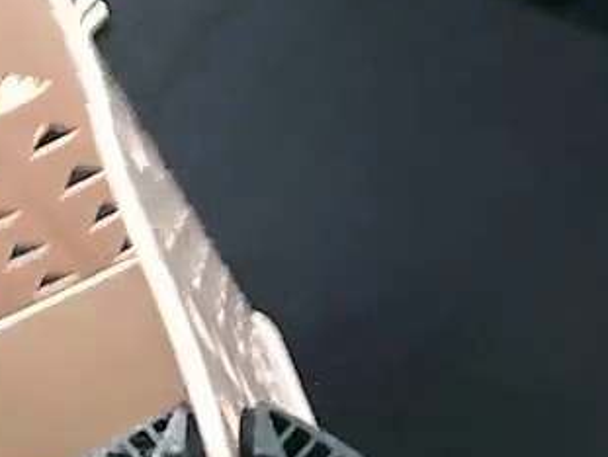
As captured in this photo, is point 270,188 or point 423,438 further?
point 270,188

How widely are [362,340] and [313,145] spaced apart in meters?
0.08

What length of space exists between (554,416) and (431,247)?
7.3cm

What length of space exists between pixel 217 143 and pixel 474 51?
109 millimetres

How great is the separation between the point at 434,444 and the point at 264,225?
101 mm

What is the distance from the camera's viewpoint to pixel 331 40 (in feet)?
1.21

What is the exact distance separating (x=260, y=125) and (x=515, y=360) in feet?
0.43

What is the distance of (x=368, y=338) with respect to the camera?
30.9 centimetres

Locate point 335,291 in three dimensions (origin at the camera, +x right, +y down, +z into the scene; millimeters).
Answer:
(11, 23, 317)

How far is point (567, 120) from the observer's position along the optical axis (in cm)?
34.6

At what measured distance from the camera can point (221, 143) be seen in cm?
34.7

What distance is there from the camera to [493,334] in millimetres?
308

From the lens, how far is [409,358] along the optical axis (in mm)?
305

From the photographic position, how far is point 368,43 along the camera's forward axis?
1.202 ft

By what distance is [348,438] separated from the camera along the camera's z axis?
11.53 inches

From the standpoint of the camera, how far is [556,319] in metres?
0.31

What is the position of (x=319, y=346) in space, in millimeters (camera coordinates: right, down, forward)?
(5, 41, 308)

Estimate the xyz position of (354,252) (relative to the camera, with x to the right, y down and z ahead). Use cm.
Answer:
(1.9, 0.9, 32.4)

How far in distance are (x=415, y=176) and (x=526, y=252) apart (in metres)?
0.05

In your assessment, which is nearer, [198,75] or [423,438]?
[423,438]
